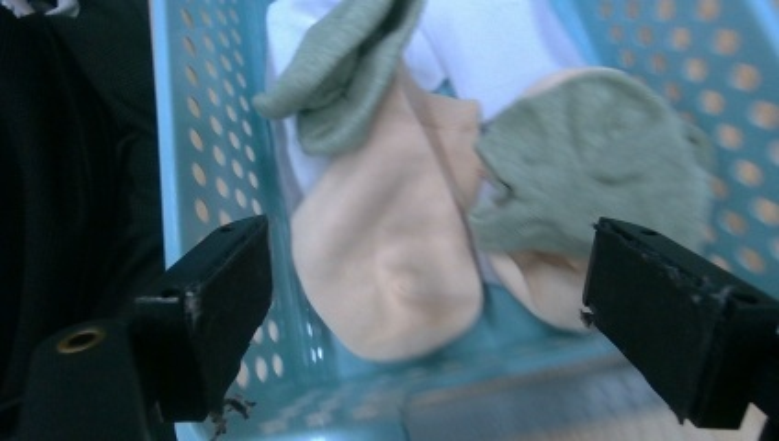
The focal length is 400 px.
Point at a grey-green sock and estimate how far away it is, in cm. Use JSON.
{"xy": [331, 87], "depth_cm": 15.9}
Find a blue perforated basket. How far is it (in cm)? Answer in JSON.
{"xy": [697, 45], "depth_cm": 15.2}
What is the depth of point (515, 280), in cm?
16.8
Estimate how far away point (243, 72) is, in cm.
21.7
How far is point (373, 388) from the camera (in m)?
0.158
